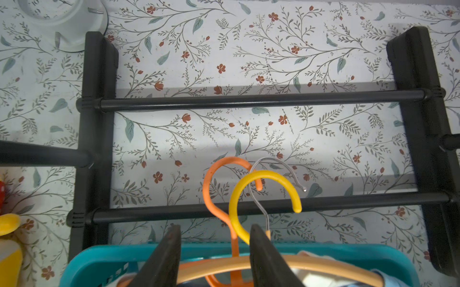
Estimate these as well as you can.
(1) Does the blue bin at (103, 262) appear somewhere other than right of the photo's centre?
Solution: Yes.
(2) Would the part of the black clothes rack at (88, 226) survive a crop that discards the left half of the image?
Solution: No.
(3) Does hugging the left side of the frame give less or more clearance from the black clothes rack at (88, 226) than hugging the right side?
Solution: Less.
